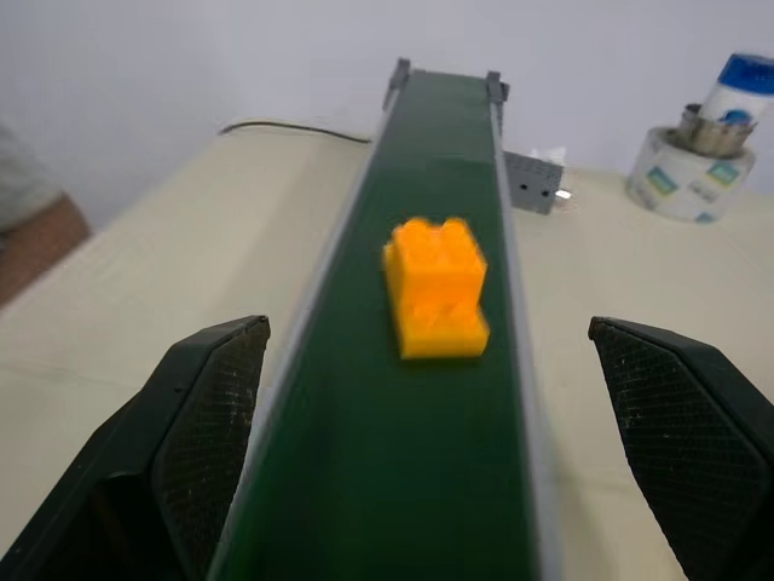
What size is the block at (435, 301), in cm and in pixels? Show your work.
Actual span: about 4.8 cm
Opposite edges: (433, 224), (438, 358)
Span in the image = sqrt((438 - 433)^2 + (358 - 224)^2) = 134 px
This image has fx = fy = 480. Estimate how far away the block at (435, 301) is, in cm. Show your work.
Depth = focal length * actual span / span in the image = 480 * 4.8 / 134 = 17.2 cm
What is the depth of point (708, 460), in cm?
6.6
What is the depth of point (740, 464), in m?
0.061
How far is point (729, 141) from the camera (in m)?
0.425
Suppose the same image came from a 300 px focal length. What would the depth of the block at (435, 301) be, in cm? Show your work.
Depth = focal length * actual span / span in the image = 300 * 4.8 / 134 = 10.7 cm
